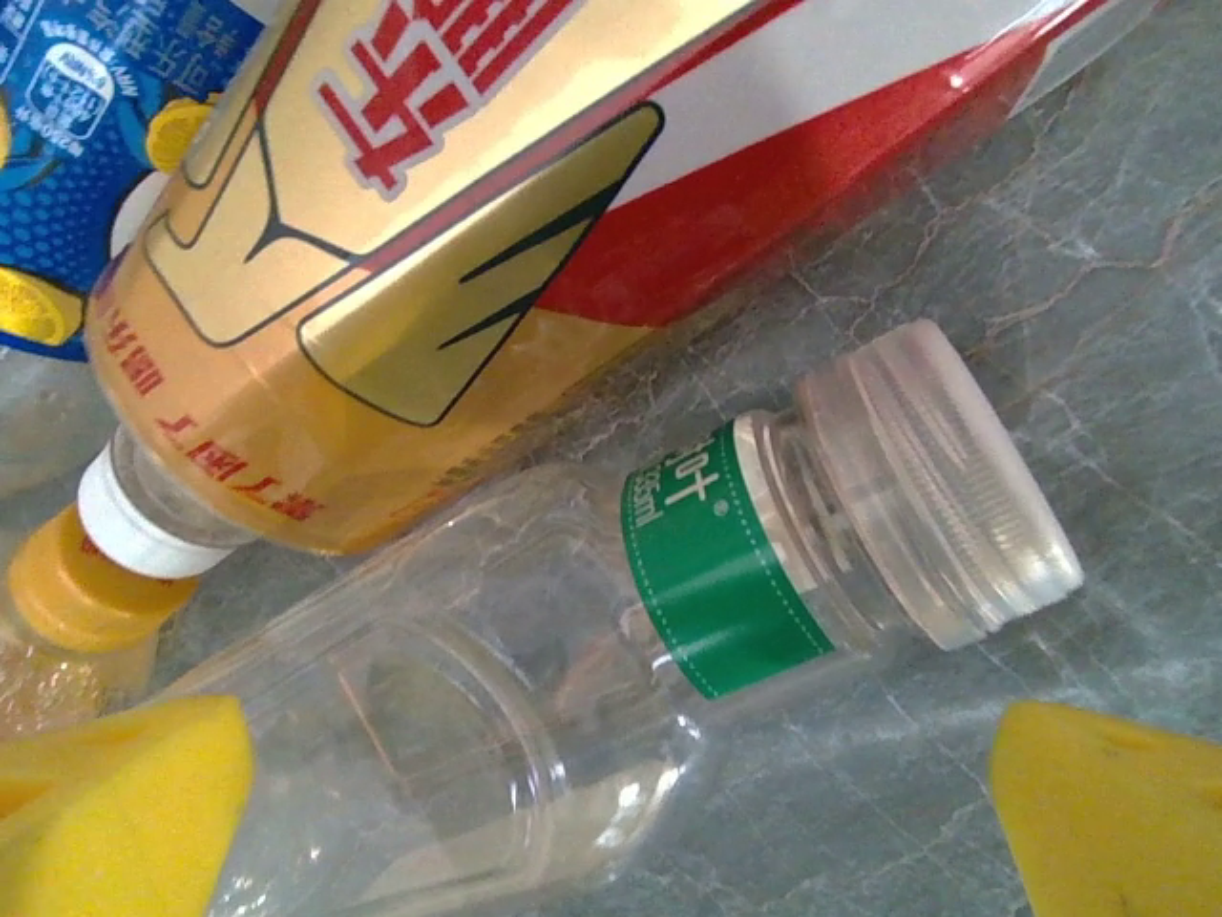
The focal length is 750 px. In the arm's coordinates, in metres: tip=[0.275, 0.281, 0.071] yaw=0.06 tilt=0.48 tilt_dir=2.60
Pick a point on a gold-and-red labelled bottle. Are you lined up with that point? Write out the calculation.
Gold-and-red labelled bottle: at (440, 211)
Spot straight below the gripper: (731, 588)
Error right in the image: about -0.016 m
Error up in the image: about 0.062 m
Image right, in the arm's axes = (cos(yaw), sin(yaw)) = (cos(0.06), sin(0.06)) = (0.998, 0.060)
Image up, in the arm's axes = (-sin(yaw), cos(yaw)) = (-0.060, 0.998)
Move = error right * image right + error up * image up = -0.016 * (0.998, 0.060) + 0.062 * (-0.060, 0.998) = (-0.020, 0.061) m
New position = tip + move = (0.275, 0.281) + (-0.020, 0.061) = (0.255, 0.342) m
Distance to move = sqrt((-0.020)^2 + 0.061^2) = 0.064 m
Lined up (within 0.02 m)? 0.064 >= 0.02, so no
